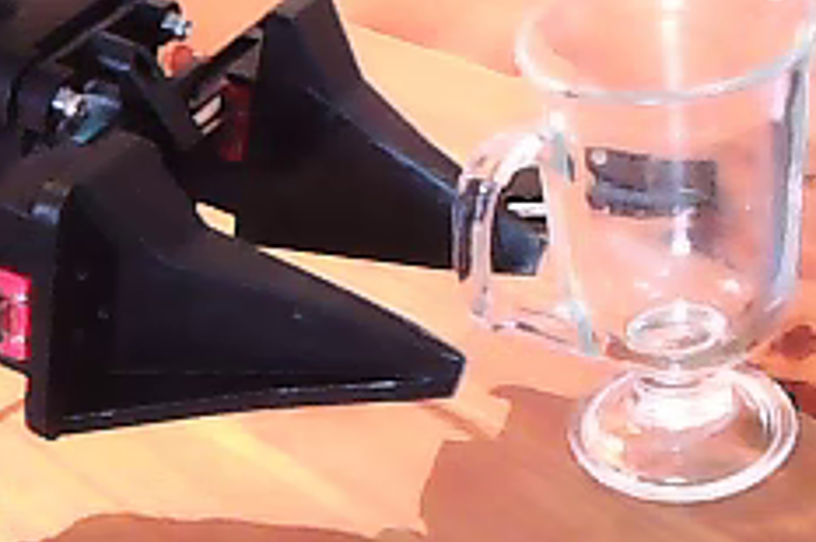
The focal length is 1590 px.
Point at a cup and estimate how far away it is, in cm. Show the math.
Location: (667, 148)
Endpoints: (455, 219), (795, 237)
Span in the image = sqrt((795 - 455)**2 + (237 - 219)**2) = 340 px
Actual span ~ 7.5 cm
Depth = focal length * actual span / span in the image = 1590 * 7.5 / 340 = 35.1 cm
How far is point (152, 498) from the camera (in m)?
0.44
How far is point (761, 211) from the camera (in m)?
0.35
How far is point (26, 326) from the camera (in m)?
0.31
